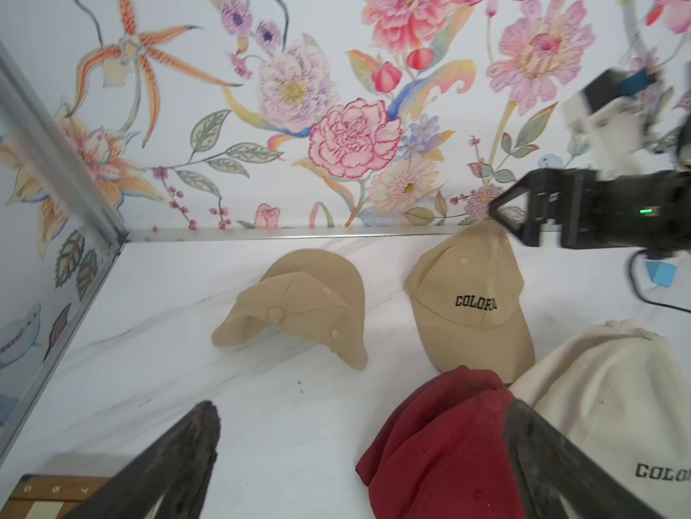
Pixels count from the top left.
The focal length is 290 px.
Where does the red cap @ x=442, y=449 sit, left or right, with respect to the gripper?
right

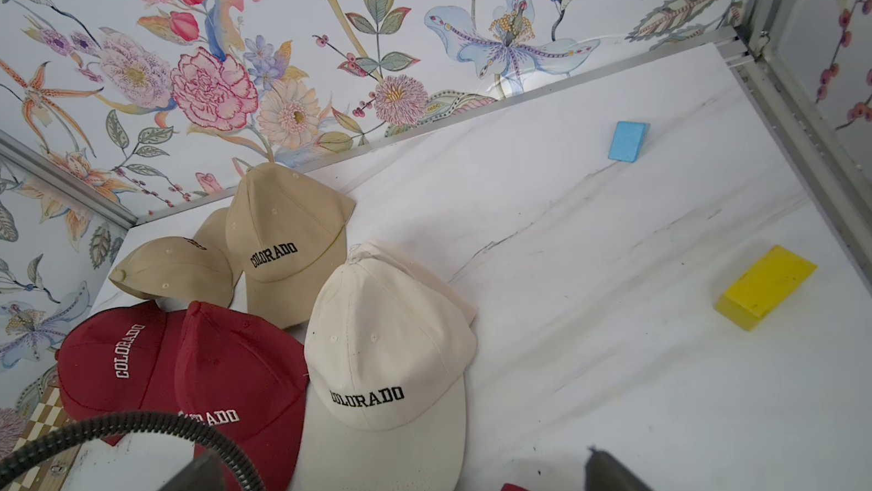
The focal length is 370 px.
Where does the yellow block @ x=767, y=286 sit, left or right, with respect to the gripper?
right

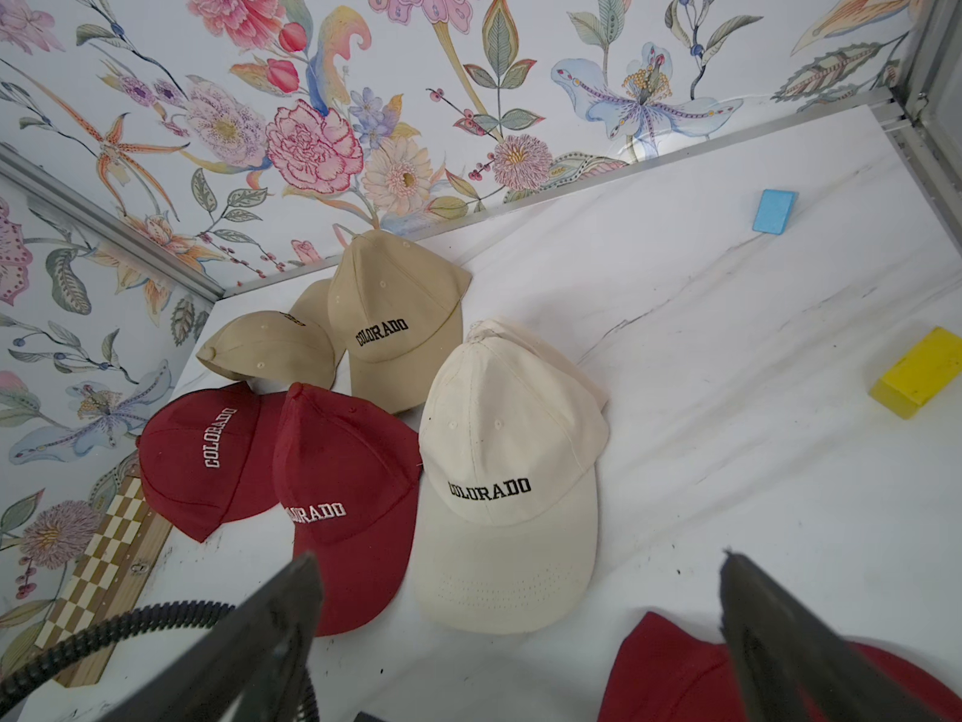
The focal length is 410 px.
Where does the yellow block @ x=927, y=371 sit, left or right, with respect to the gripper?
right

